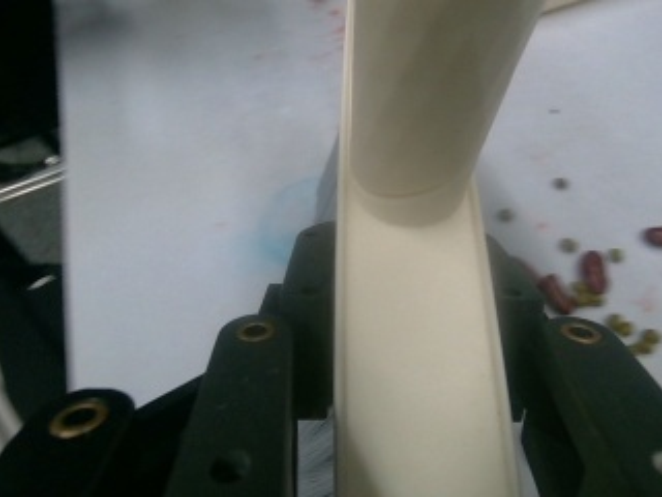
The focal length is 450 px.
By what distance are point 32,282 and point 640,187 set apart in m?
0.300

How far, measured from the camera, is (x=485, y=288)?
0.263ft

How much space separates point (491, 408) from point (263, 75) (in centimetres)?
21.4

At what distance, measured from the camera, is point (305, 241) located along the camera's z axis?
0.326 ft

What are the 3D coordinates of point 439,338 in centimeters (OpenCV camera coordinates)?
(1.9, 1.5, 7.5)

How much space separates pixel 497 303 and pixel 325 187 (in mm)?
121

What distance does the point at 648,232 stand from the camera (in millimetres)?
158

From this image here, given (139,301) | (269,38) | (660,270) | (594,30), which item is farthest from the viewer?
(269,38)

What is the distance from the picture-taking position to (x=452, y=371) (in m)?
0.072

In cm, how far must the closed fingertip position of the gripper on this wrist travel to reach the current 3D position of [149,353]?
10.2

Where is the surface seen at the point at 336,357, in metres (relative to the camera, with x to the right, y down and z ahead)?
(0.001, 0.018, 0.075)

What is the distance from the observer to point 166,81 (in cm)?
24.8

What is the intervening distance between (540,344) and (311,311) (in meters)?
0.039

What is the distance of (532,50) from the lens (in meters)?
0.218

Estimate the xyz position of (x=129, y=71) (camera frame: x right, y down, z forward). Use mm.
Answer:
(-113, -99, 257)

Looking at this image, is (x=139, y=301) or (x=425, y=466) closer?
(x=425, y=466)

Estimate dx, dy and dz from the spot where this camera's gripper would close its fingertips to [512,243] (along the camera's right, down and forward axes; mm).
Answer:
(53, -8, 53)

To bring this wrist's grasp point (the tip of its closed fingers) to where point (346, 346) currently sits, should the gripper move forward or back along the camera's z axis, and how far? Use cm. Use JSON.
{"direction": "back", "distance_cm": 3.6}

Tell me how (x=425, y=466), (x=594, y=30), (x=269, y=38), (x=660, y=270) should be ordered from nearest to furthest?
(x=425, y=466), (x=660, y=270), (x=594, y=30), (x=269, y=38)

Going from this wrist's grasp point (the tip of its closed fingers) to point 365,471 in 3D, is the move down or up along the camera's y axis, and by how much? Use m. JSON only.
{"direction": "down", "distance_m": 0.026}

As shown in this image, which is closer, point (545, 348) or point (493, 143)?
point (545, 348)

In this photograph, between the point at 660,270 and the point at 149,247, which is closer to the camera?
the point at 660,270

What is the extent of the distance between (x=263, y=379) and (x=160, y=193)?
164mm

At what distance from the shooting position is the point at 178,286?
0.179m

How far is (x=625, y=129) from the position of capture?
184 mm

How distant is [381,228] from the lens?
89mm

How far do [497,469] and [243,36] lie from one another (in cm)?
25.9
